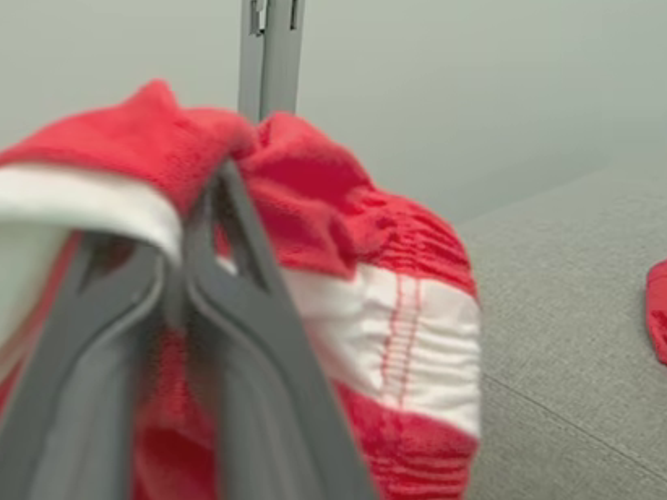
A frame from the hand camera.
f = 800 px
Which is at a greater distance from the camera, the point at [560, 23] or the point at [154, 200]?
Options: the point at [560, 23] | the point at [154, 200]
the point at [560, 23]

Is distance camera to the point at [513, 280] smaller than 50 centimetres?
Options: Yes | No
No

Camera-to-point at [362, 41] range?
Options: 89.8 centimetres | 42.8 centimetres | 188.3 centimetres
89.8 centimetres

